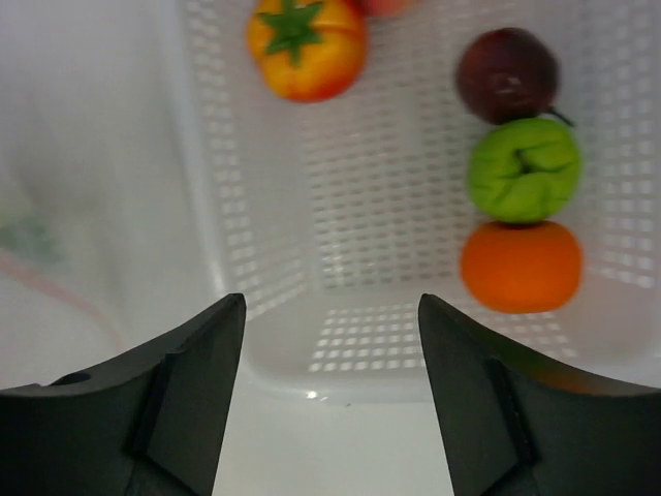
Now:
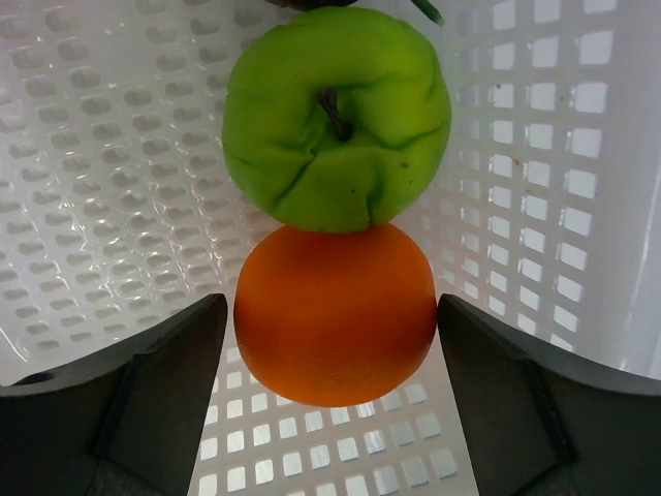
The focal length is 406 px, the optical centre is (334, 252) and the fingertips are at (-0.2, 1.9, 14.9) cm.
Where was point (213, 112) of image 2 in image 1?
[449, 178]
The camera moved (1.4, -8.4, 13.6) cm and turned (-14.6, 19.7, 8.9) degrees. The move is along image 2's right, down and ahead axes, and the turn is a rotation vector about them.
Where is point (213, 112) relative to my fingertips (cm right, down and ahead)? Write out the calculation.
Match in image 1: (449, 178)
Lens distortion: small
Without the rotation = (449, 178) rotated by (14.6, -19.7, -8.9) degrees = (288, 60)
Parallax in x = 288 - 213 = 75 px
Pixels from centre = 288 - 334 = -46 px
Depth = (focal length * move right - pixels from centre * move ahead) / parallax = (406 * 1.4 - (-46) * 13.6) / 75 = (568.4 - (-625.6)) / 75 = 1194 / 75 = 15.9 cm
Right of the camera = (x - centre x) * depth / focal length = (213 - 334) * 15.9 / 406 = -4.7 cm
Down from the camera = (y - centre y) * depth / focal length = (112 - 252) * 15.9 / 406 = -5.5 cm
Offset = (right, down, depth) - fingertips = (-4.7, -5.5, 15.9) - (-0.2, 1.9, 14.9) = (-4.5, -7.4, 1.0) cm
Between the fingers? no
